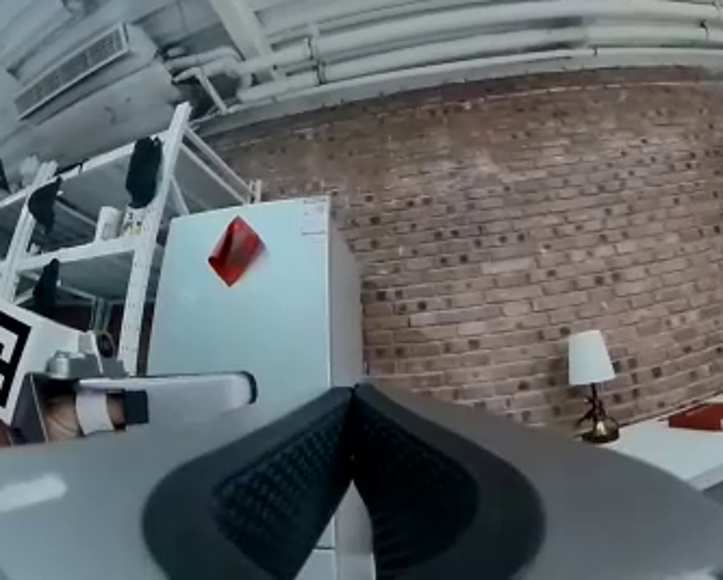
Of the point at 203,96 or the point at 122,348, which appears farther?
the point at 203,96

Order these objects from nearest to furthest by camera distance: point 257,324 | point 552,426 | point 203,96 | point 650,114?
point 257,324, point 552,426, point 650,114, point 203,96

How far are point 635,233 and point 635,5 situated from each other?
1.177 metres

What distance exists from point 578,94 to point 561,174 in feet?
1.955

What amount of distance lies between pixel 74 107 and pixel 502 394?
9.671 ft

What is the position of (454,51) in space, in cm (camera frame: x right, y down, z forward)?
(47.7, -117.7, 133.3)

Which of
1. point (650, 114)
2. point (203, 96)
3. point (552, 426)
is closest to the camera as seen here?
point (552, 426)

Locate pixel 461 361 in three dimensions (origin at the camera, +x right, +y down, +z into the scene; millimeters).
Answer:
(389, 287, 1268)

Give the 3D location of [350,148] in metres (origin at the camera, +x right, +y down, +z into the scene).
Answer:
(-0.059, -0.752, 1.639)

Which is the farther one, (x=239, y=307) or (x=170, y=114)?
(x=170, y=114)

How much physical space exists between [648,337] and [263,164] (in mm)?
2084

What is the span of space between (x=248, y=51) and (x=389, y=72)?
2.759 ft

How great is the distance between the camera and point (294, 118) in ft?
5.904

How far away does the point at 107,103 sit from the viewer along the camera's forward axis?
1.580 metres

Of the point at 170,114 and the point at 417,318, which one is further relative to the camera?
the point at 170,114

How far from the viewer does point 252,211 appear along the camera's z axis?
0.888 m

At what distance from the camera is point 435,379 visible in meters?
1.276

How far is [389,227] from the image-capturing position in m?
1.477

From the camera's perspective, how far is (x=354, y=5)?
141.8cm

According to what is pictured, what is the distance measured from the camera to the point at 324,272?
2.645 feet

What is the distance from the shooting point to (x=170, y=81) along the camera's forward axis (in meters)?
1.510

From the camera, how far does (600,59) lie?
1388mm

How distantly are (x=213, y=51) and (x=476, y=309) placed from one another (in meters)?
1.978
